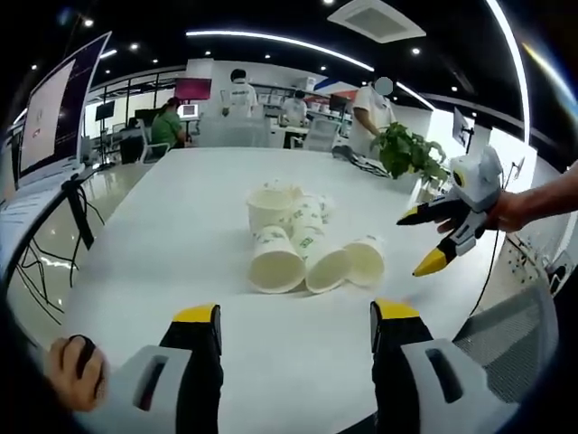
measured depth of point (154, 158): 1.68 metres.
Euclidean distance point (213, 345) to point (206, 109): 4.68 metres.
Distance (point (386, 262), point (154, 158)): 2.33 metres.
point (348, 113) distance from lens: 3.79 metres.
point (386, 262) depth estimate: 0.34 metres.
